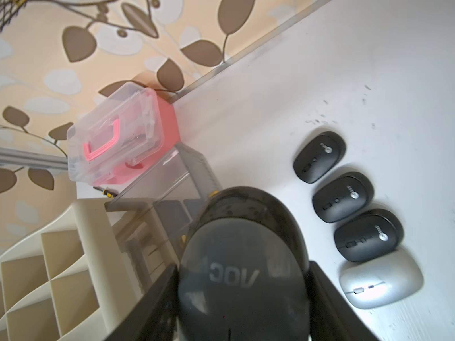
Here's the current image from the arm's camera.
Measuring sideways from the black mice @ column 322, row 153, which edge of the frame, left or right, could a ruler reach only in the longest distance?

left

To put the black mice at the image centre by turning the camera, should the camera turn left or right?

right

